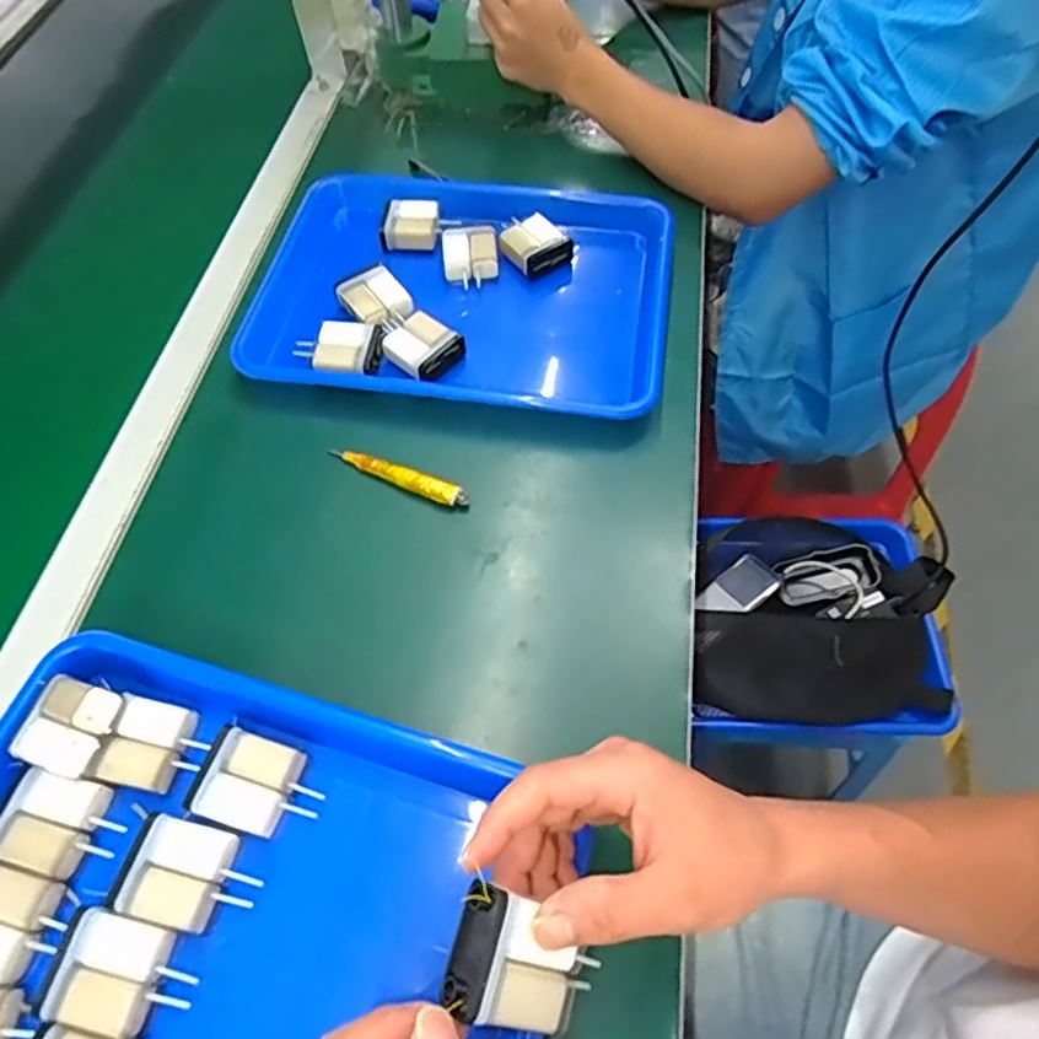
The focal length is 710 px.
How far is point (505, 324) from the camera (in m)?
0.588
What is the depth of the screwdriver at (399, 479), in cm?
52.0
